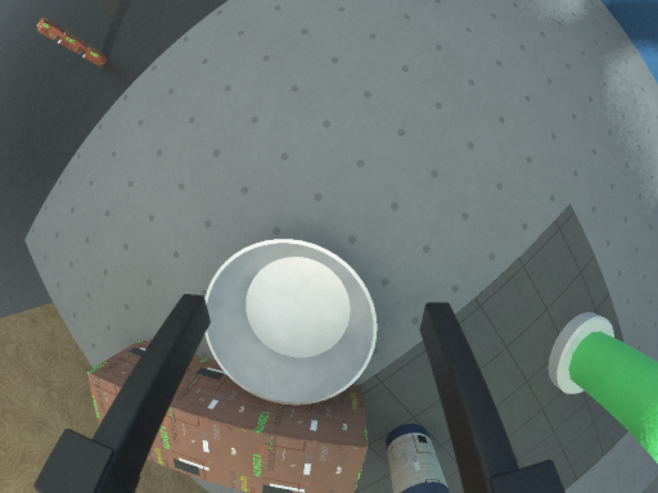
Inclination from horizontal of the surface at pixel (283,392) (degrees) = 81
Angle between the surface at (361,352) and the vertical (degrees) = 12
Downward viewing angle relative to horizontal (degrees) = 84
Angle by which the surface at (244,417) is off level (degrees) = 90
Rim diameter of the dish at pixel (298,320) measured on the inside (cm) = 11.7
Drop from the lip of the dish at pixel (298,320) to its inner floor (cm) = 4.8
